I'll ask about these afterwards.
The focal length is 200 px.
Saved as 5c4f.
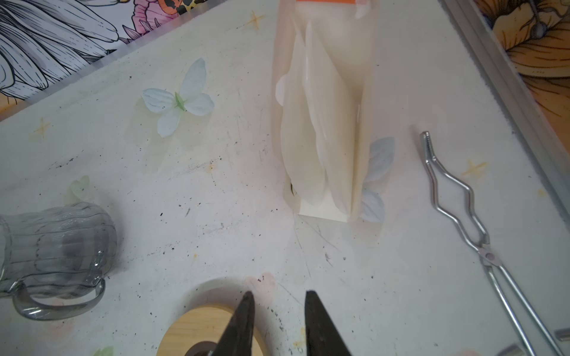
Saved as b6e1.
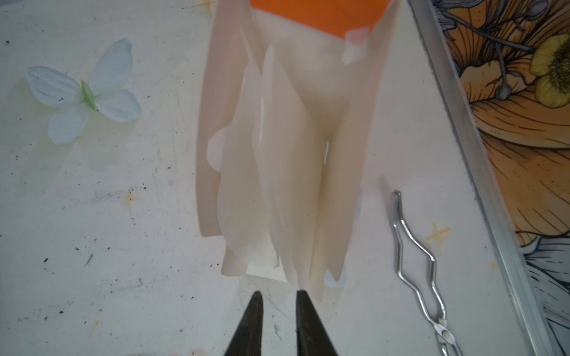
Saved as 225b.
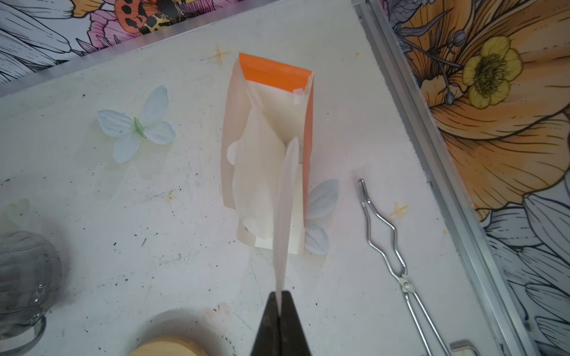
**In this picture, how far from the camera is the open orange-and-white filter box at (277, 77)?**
132 mm

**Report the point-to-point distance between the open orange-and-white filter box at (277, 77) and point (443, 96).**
272 mm

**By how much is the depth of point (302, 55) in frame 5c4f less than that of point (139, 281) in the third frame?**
126 mm

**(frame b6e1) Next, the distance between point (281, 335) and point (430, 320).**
130 mm

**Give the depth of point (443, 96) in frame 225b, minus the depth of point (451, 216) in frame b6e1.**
91 mm

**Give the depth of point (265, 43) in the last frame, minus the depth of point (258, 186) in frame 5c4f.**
48 mm

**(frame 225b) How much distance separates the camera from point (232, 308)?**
230 mm

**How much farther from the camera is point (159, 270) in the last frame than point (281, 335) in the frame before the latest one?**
72 mm

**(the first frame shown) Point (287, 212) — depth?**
225 mm

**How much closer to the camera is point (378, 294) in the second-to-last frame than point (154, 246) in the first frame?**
78 mm

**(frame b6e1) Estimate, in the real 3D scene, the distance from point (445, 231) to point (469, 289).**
50 mm

